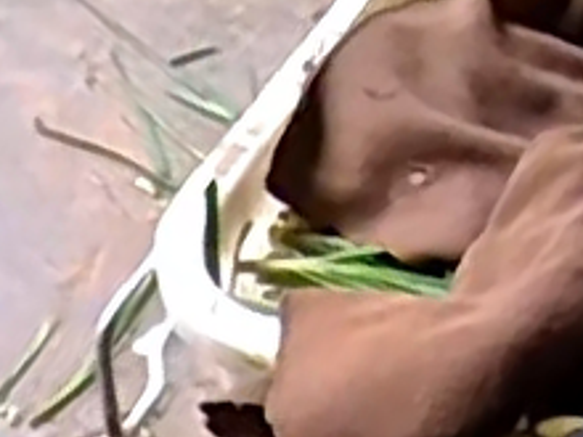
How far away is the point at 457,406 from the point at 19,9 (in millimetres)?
948

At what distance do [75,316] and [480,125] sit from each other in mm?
501

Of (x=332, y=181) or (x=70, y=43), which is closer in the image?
(x=332, y=181)

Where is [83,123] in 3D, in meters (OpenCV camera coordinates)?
(-0.186, -0.085, 1.359)

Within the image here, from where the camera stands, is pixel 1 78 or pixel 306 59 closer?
pixel 306 59

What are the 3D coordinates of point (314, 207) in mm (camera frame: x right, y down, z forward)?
(12, -6, 809)

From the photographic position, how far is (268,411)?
638mm

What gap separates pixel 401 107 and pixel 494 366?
201 mm

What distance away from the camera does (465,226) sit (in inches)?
30.47

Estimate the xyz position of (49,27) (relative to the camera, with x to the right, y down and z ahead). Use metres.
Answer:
(-0.229, -0.180, 1.444)

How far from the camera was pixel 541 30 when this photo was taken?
0.827 meters

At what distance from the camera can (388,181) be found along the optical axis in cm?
79.4

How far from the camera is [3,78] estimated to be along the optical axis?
141.0cm

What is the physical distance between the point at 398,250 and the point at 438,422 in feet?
0.586

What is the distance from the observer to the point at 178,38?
57.21 inches

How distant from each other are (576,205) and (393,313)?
101 millimetres

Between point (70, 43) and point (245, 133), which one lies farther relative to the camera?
point (70, 43)

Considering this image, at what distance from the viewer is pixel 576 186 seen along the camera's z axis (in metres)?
0.704

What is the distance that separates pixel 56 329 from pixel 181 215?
0.466 meters

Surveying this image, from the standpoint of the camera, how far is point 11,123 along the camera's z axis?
1380mm

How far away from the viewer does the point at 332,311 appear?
0.693 meters
